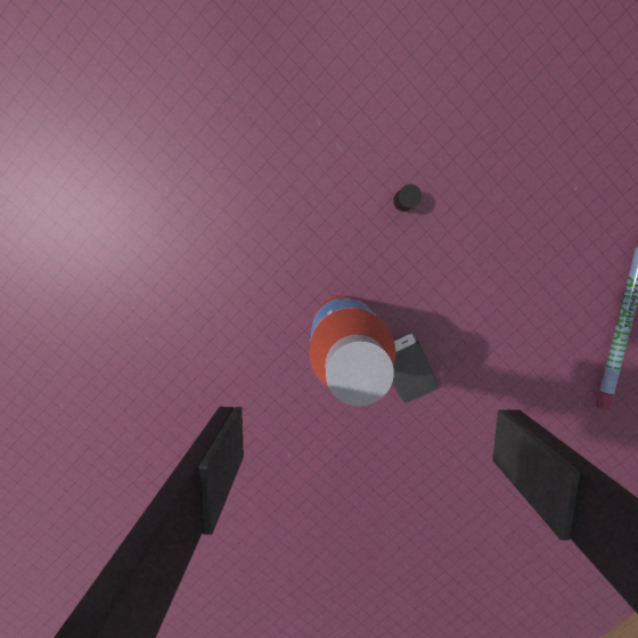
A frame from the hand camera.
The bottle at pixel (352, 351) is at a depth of 143 mm.
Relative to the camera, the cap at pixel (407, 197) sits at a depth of 215 mm.
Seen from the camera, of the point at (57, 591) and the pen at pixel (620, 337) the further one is the point at (57, 591).
